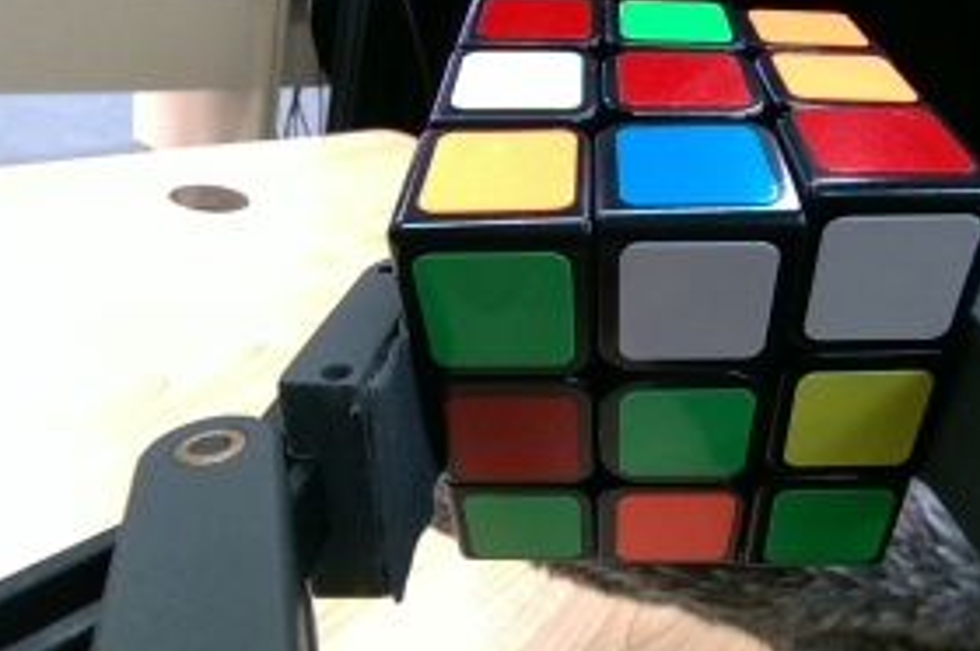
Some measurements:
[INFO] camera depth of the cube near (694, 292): 3.0 in.
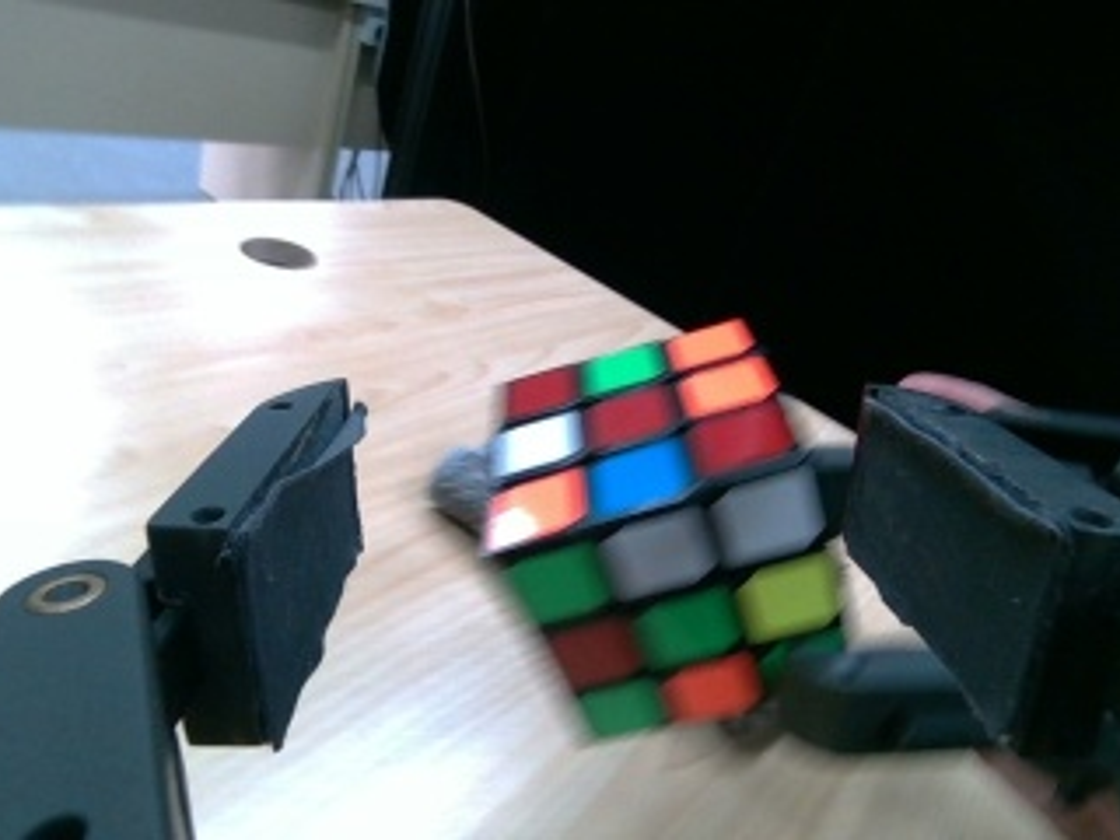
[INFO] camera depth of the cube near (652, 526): 5.4 in.
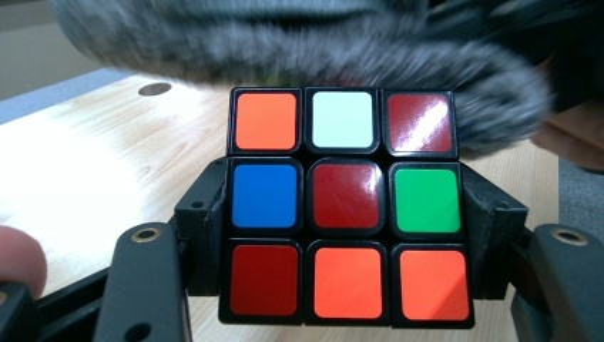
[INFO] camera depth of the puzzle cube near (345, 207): 3.1 in.
